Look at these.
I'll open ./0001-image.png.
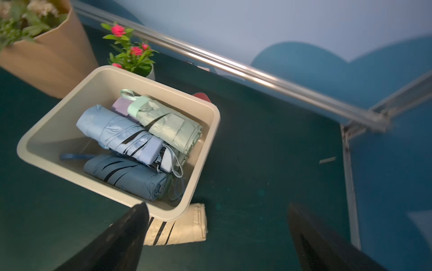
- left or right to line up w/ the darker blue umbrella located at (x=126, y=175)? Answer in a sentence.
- I'm going with left.
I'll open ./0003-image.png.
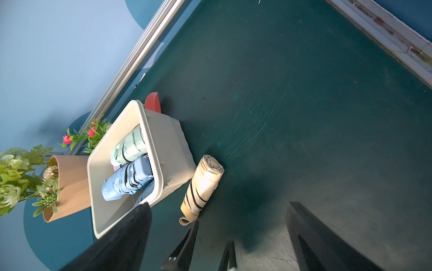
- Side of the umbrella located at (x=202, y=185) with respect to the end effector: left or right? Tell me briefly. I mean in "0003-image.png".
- Hmm, left.
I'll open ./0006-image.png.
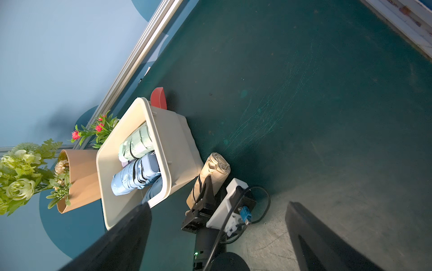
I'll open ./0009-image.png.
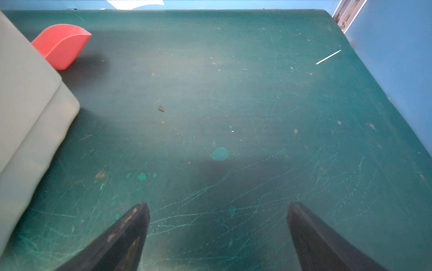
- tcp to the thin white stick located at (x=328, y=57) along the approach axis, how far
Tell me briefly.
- 23.4 centimetres ahead.
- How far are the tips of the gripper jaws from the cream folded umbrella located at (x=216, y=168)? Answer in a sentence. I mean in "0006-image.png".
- Distance is 24.8 centimetres.
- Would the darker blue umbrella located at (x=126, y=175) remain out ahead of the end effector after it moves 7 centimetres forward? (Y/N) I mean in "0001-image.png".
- Y
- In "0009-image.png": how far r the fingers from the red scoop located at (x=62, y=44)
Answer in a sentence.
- That's about 30.6 centimetres.
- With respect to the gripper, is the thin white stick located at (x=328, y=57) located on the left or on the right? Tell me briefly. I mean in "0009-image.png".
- Right, I think.
